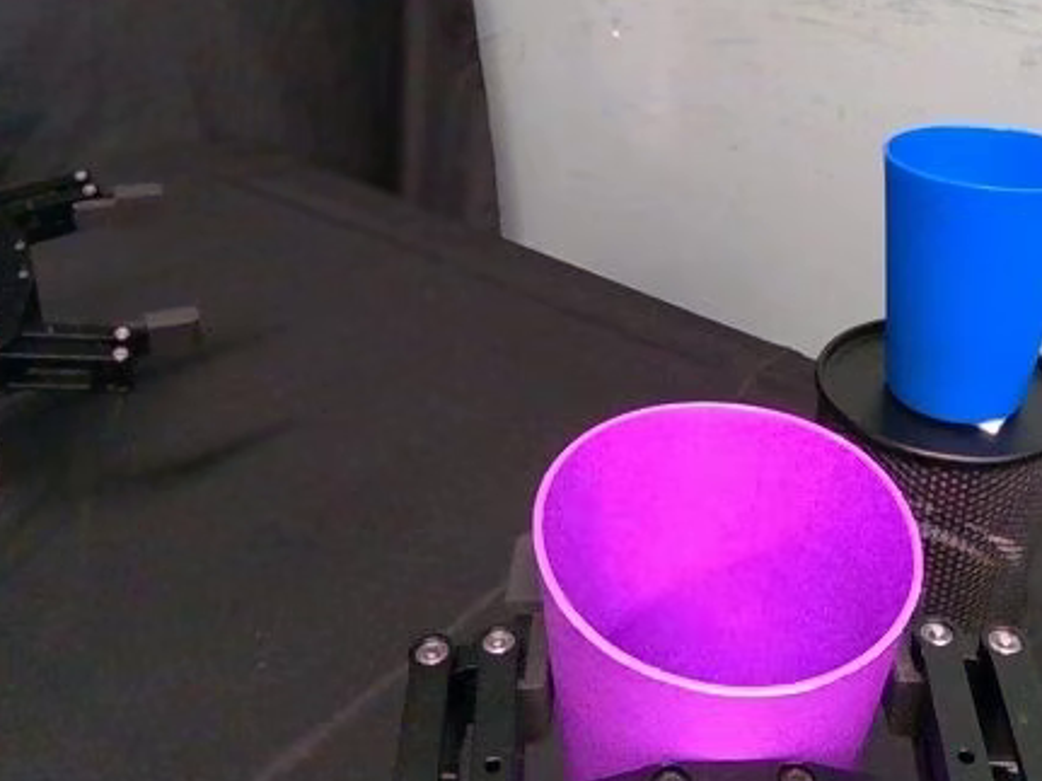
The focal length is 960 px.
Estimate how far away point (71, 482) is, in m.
0.42
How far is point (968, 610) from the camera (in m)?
0.32
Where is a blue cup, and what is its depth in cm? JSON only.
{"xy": [987, 204], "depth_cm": 26.2}
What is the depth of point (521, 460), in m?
0.44
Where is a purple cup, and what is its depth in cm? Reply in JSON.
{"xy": [728, 554], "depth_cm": 16.6}
